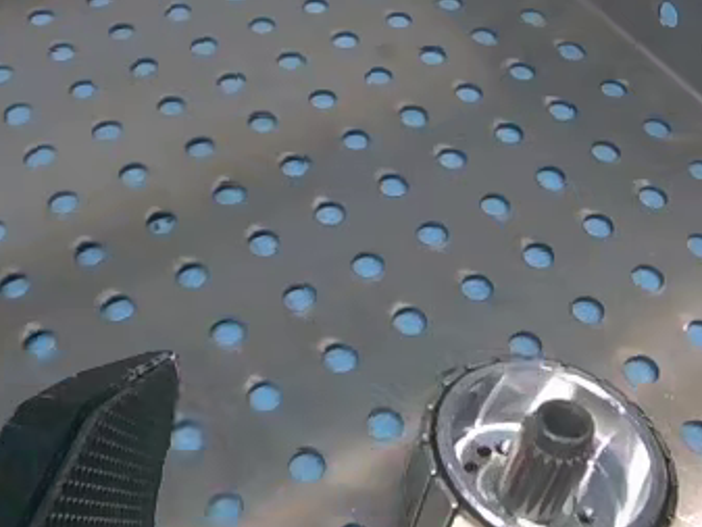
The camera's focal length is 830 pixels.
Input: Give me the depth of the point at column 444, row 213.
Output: 20.7 cm
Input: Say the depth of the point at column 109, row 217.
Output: 20.2 cm
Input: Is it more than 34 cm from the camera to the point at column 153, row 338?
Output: No
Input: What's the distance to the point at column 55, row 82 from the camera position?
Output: 22.7 cm
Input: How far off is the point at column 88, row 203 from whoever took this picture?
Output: 20.5 cm
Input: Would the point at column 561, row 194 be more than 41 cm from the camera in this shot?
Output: No
